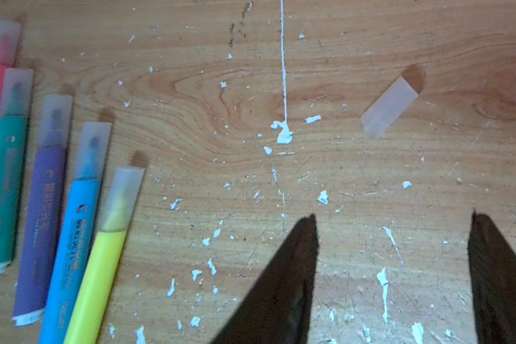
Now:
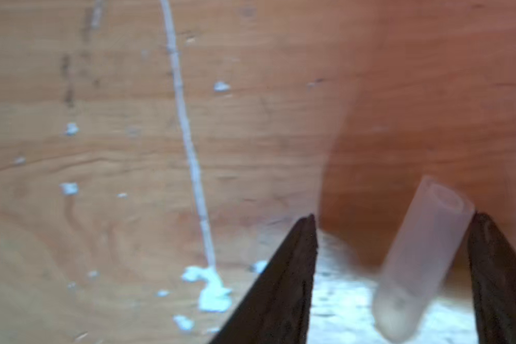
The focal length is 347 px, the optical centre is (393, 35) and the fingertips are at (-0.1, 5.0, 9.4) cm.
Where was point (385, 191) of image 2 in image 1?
[370, 81]
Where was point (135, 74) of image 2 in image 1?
[263, 31]
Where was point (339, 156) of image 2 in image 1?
[351, 66]
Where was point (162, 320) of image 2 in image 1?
[257, 149]
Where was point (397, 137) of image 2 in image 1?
[377, 57]
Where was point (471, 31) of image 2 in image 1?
[412, 10]
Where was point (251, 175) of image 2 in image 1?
[309, 75]
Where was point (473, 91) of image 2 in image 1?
[412, 36]
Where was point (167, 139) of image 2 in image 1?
[273, 60]
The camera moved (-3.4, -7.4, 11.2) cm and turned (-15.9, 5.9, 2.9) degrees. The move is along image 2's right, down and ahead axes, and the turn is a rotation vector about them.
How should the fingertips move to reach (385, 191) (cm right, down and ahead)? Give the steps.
In image 1: (370, 81)
Lens distortion: small
With the camera's turn undone = (370, 81) rotated by (15.9, -5.9, -2.9) degrees = (333, -14)
Parallax in y = -14 − 191 = -205 px
Pixels from centre = -14 − 35 = -49 px
Depth = (focal length × move down − pixels from centre × move ahead) ÷ parallax = (347 × (-7.4) − (-49) × 11.2) ÷ (-205) = (-2567.8 − (-548.8)) ÷ (-205) = -2019 ÷ (-205) = 9.8 cm
Right of the camera ≈ -0.2 cm
Down from the camera ≈ 4.1 cm
Offset = (right, down, depth) − fingertips = (-0.2, 4.1, 9.8) − (-0.1, 5.0, 9.4) = (-0.1, -0.9, 0.4) cm
If I closed now, would that point be between the fingertips? maybe
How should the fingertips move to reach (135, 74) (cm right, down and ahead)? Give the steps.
In image 1: (263, 31)
Lens distortion: small
With the camera's turn undone = (263, 31) rotated by (15.9, -5.9, -2.9) degrees = (211, -62)
Parallax in y = -62 − 74 = -136 px
Pixels from centre = -62 − 35 = -97 px
Depth = (focal length × move down − pixels from centre × move ahead) ÷ parallax = (347 × (-7.4) − (-97) × 11.2) ÷ (-136) = (-2567.8 − (-1086.4)) ÷ (-136) = -1481.4 ÷ (-136) = 10.9 cm
Right of the camera = (x − centre x) × depth ÷ focal length = (135 − 393) × 10.9 ÷ 347 = -8.1 cm
Down from the camera = (y − centre y) × depth ÷ focal length = (74 − 35) × 10.9 ÷ 347 = 1.2 cm
Offset = (right, down, depth) − fingertips = (-8.1, 1.2, 10.9) − (-0.1, 5.0, 9.4) = (-8.0, -3.8, 1.5) cm
If I closed now, would that point be between the fingertips? no
